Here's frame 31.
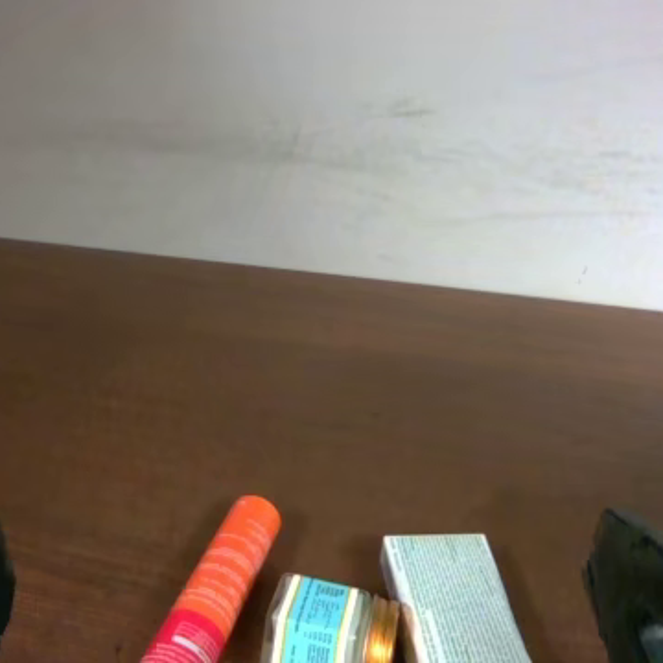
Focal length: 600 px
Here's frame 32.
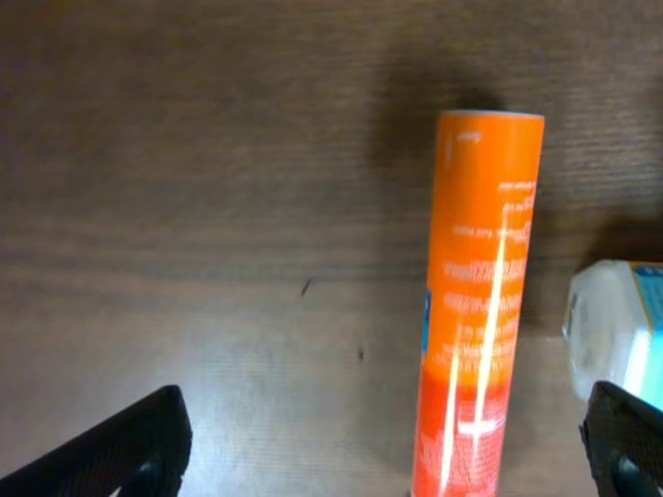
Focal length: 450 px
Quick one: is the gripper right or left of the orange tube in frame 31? Right.
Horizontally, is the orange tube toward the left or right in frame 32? Right.
